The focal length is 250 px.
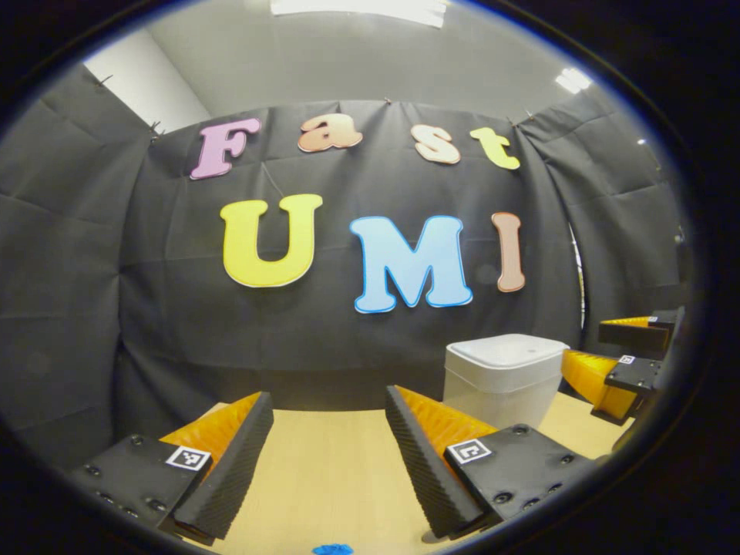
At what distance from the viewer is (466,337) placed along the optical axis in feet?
2.695

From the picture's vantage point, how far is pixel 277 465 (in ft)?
1.249

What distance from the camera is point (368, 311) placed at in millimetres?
760

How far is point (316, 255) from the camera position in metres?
0.747

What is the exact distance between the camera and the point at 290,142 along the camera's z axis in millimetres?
788

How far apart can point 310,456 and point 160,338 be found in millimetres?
685

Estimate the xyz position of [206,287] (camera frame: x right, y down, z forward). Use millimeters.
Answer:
(-523, 35, 671)

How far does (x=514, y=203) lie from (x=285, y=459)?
1.314 metres

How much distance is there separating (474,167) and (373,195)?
0.510 m

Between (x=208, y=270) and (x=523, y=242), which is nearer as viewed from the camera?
(x=208, y=270)

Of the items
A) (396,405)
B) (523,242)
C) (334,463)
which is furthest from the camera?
(523,242)

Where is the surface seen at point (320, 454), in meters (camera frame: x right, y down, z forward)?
(-0.095, 0.495, 0.453)

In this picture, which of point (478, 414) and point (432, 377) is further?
point (432, 377)

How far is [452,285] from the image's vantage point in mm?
821

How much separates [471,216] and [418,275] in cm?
35.8

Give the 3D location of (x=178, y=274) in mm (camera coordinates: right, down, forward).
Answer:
(-645, -17, 655)

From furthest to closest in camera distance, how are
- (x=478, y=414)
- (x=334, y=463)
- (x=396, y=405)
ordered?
(x=334, y=463) > (x=478, y=414) > (x=396, y=405)

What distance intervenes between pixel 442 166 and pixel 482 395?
899 millimetres

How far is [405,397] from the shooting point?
0.133 m

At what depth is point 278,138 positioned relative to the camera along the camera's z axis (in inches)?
30.86

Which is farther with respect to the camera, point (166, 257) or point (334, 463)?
point (166, 257)

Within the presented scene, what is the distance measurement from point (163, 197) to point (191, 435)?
104.8cm

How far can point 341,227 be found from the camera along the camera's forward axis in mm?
774
